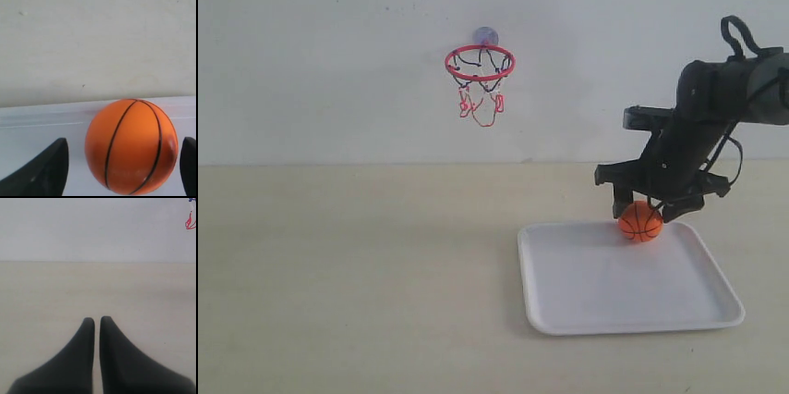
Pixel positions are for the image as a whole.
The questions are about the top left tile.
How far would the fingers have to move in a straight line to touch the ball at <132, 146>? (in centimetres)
1.0 centimetres
